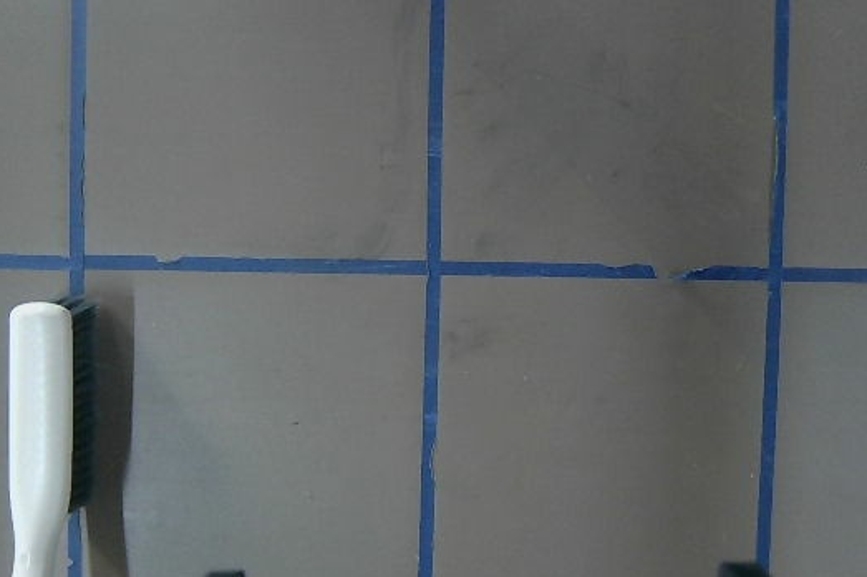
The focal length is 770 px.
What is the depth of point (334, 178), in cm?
52.0
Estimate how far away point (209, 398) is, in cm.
52.6
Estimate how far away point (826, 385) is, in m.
0.531
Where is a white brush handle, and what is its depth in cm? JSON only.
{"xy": [40, 325], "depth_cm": 46.9}
